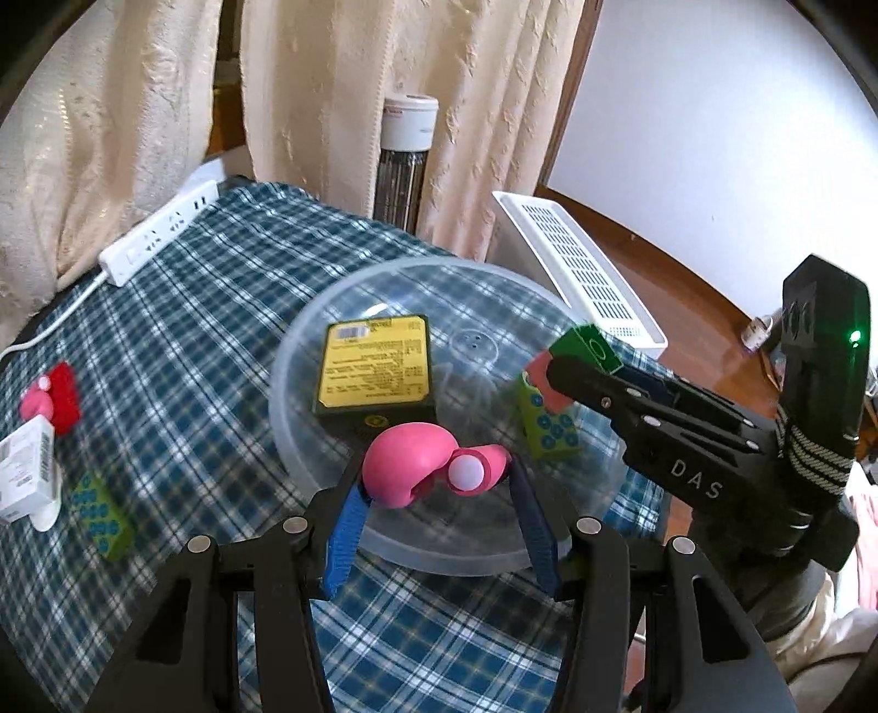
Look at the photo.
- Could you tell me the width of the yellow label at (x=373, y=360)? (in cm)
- About 6.0 centimeters.
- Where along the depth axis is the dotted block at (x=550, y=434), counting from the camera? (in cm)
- About 20.0 centimeters.
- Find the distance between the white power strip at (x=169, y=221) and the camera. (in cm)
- About 27.5 centimeters.
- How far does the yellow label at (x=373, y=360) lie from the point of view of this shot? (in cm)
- About 18.7 centimeters.
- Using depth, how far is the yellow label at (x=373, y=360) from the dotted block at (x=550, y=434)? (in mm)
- About 116 millimeters.
